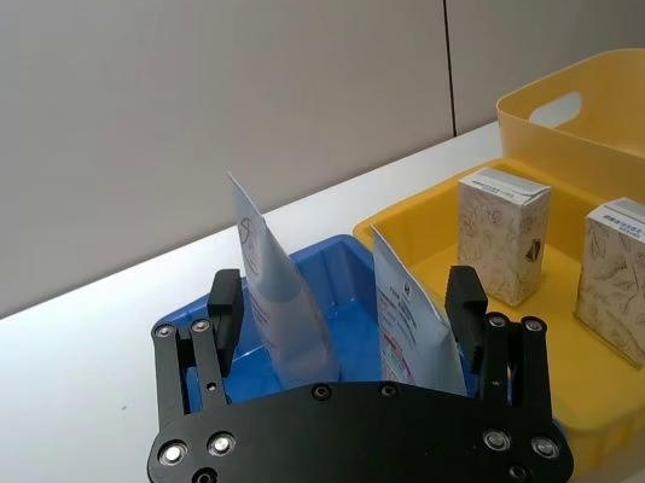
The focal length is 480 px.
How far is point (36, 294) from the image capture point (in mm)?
529

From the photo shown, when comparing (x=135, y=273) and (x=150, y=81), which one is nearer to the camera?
(x=150, y=81)

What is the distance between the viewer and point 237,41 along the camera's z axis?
496 mm

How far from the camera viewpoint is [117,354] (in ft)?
1.45

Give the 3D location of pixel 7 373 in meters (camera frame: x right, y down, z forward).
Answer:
(-0.291, 0.122, 0.442)

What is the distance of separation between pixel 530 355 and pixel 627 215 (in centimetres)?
20.1

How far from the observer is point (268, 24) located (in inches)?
19.78

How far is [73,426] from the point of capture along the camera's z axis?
381 millimetres

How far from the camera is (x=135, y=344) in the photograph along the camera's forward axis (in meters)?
0.45

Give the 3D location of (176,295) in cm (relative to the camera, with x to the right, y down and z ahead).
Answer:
(-15.2, 5.6, 50.1)

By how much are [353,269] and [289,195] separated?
23.8 centimetres

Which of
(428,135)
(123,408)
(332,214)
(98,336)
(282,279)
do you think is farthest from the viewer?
(428,135)

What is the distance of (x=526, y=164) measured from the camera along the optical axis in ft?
1.40

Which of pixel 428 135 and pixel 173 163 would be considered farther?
pixel 428 135

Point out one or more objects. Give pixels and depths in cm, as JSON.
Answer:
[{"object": "back tube", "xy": [274, 298], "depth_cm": 25.0}]

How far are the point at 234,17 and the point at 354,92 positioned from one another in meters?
0.18

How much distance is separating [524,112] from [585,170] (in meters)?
0.13

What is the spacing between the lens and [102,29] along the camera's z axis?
1.421ft
